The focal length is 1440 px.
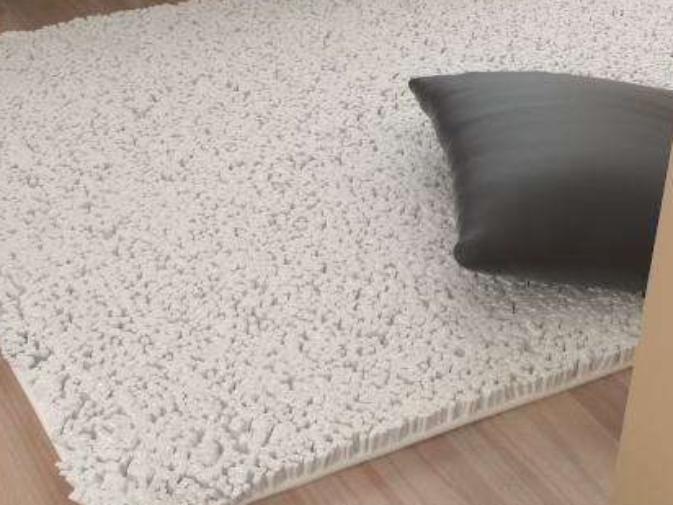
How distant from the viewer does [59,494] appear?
196 cm

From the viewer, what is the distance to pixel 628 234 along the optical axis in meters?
2.27

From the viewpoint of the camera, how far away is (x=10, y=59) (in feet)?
9.46

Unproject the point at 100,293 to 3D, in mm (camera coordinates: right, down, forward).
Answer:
(-363, 60, 2261)

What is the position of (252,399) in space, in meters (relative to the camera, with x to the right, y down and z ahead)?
(-0.12, 0.20, 2.09)

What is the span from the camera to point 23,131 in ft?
8.70

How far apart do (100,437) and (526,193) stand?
2.45 ft

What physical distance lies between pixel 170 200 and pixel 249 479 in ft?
2.15

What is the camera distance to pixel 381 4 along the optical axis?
127 inches

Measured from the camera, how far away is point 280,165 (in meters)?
2.61

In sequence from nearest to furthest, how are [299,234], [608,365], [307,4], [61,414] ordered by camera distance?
1. [61,414]
2. [608,365]
3. [299,234]
4. [307,4]

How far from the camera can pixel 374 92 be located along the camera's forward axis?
2.87 meters

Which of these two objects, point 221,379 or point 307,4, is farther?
point 307,4

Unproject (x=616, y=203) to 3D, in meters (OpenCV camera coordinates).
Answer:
(0.44, -0.08, 2.28)

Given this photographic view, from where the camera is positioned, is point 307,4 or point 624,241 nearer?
point 624,241

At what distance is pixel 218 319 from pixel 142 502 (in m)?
0.39

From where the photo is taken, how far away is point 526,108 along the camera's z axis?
8.09ft

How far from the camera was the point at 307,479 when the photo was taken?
2007mm

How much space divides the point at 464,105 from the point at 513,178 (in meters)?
0.26

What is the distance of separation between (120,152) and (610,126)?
2.86 feet

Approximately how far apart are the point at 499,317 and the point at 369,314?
201mm

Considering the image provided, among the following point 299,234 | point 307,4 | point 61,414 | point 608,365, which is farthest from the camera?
point 307,4
